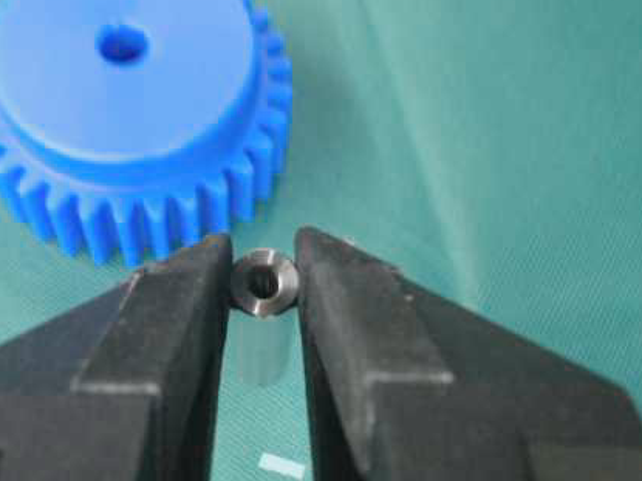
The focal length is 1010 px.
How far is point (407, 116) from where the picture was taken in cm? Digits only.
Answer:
29.3
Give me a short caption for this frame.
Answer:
Gripper holding metal part beside blue gear
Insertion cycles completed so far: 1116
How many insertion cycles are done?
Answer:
1116 cycles
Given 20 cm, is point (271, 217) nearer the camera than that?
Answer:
No
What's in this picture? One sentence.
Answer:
Two dark gripper fingers hold a small round metal part with a hole in its end, next to a blue toothed gear on a green surface.
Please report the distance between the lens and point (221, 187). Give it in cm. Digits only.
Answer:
25.0
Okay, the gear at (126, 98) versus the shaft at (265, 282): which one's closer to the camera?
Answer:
shaft
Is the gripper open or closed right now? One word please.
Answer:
Closed
